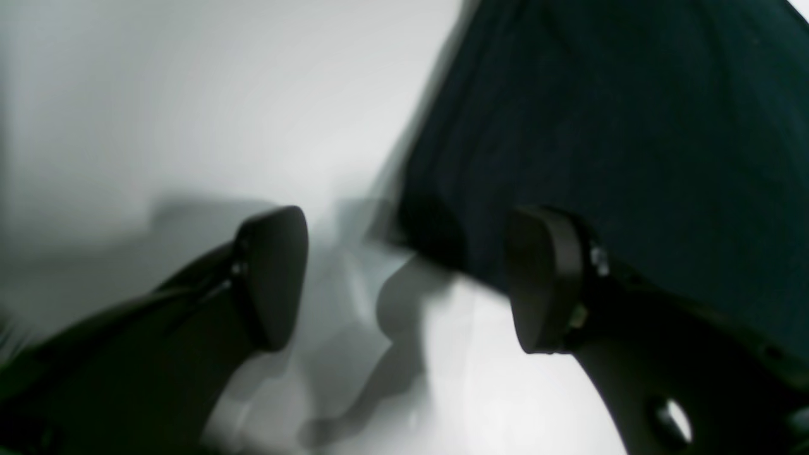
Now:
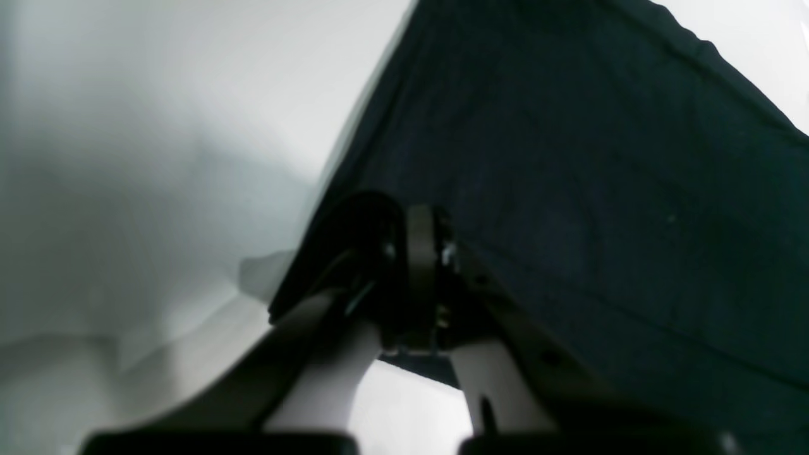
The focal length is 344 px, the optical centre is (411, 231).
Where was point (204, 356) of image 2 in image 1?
[312, 83]
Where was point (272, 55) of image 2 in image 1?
out of view
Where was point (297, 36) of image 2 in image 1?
out of view
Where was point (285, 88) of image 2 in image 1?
out of view
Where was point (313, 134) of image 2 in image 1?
out of view
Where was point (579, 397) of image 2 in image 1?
on the gripper
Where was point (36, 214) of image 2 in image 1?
out of view
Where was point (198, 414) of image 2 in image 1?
on the gripper
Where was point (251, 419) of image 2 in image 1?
on the gripper
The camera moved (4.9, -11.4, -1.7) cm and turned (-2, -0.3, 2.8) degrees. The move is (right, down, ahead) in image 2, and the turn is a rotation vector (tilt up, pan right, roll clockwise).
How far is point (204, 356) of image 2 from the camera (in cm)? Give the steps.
In image 1: (312, 83)
Lens distortion: small
Without the rotation = (312, 83) rotated by (2, 0.3, -2.8) degrees = (305, 74)
Disparity in y = 74 - 356 = -282 px
Pixels from centre = 74 - 231 = -157 px
Depth = (focal length * move down - pixels from centre * move ahead) / disparity = (344 * (-11.4) - (-157) * (-1.7)) / (-282) = (-3921.6 - 266.9) / (-282) = -4188.5 / (-282) = 14.9 cm
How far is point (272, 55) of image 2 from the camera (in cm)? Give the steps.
In image 1: out of view, so can't triangulate
Depth ≈ 18.4 cm
